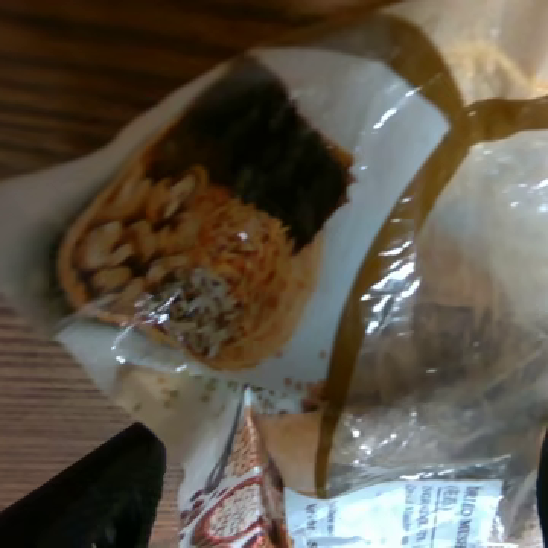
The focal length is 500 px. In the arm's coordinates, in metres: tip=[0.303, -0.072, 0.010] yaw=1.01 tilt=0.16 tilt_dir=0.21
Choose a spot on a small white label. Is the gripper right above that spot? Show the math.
Small white label: pixel (396, 510)
Going straight down, the gripper lands at: (339, 450)
Error right in the image: about 0.009 m
Error up in the image: about -0.001 m
Image right, in the arm's axes = (cos(yaw), sin(yaw)) = (cos(1.01), sin(1.01)) = (0.532, 0.847)
Image up, in the arm's axes = (-sin(yaw), cos(yaw)) = (-0.847, 0.532)
Move = error right * image right + error up * image up = 0.009 * (0.532, 0.847) + (-0.001) * (-0.847, 0.532) = (0.006, 0.007) m
Target = tip + move = (0.303, -0.072) + (0.006, 0.007) = (0.309, -0.065) m
Length of the move = sqrt(0.006^2 + 0.007^2) = 0.009 m
Lined up (within 0.02 m)? 0.009 < 0.02, so yes
